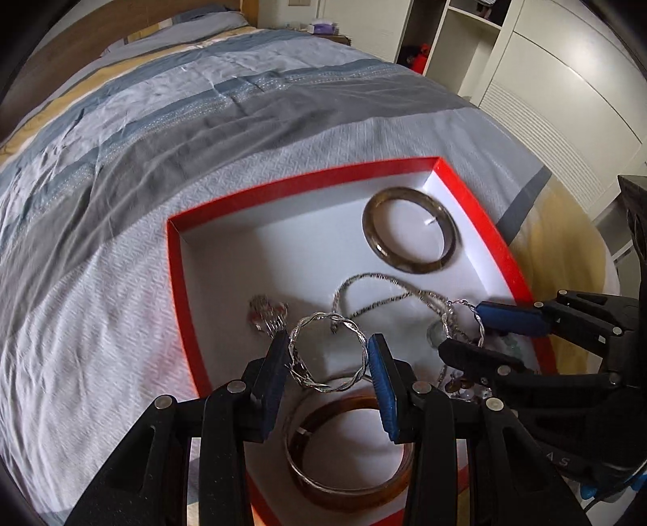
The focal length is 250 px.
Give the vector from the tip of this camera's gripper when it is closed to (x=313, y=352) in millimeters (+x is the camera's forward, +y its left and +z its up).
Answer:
(6, 8, -9)

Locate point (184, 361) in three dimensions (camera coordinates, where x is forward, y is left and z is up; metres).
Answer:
(0.124, 0.085, -0.051)

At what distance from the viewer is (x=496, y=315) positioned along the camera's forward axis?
0.444 ft

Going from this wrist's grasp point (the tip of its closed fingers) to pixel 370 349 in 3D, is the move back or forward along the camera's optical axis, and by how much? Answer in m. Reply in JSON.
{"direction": "back", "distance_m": 0.019}

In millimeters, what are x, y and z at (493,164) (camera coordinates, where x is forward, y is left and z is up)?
(248, -215, 145)

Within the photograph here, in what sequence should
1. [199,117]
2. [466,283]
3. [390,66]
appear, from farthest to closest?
[390,66] → [199,117] → [466,283]

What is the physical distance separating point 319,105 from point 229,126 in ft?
0.381

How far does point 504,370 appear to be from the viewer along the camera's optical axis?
0.288 ft

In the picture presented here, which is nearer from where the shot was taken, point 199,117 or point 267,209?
point 267,209

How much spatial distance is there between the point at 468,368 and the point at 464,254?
10.5cm

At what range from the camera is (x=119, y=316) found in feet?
0.419

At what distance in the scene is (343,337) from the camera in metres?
0.144

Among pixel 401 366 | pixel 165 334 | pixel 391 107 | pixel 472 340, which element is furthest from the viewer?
pixel 391 107

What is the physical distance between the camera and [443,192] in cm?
18.3

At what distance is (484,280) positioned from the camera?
171 millimetres

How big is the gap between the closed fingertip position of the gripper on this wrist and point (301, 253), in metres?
0.060

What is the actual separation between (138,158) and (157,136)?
0.136ft

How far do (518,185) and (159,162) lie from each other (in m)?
0.418

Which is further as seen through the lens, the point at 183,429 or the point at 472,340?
the point at 472,340

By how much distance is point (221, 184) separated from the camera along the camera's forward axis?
0.181 m

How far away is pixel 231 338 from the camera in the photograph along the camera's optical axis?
0.131 meters

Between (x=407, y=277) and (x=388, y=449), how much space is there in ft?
0.369

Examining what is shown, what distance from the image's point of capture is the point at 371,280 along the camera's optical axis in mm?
161

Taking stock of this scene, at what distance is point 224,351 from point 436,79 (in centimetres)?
160.3

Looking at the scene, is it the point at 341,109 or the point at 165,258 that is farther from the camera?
the point at 341,109

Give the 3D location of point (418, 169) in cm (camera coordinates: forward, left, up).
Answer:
(17.7, -7.2, 8.5)

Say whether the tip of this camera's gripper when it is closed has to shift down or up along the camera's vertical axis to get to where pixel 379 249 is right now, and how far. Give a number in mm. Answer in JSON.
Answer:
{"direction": "up", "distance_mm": 52}
